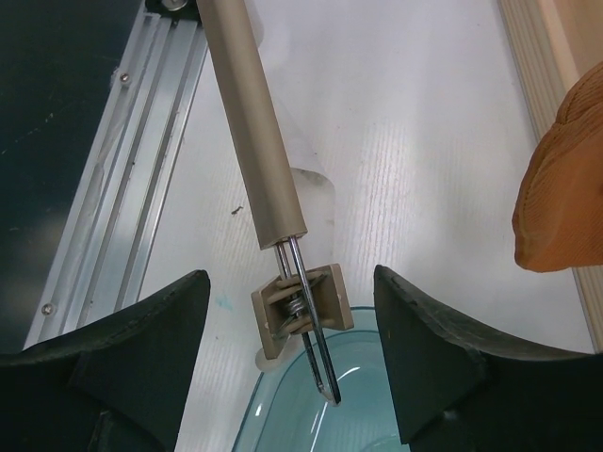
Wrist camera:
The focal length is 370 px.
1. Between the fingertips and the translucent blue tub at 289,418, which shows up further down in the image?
The translucent blue tub at 289,418 is further down in the image.
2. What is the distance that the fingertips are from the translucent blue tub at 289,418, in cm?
19.6 centimeters away.
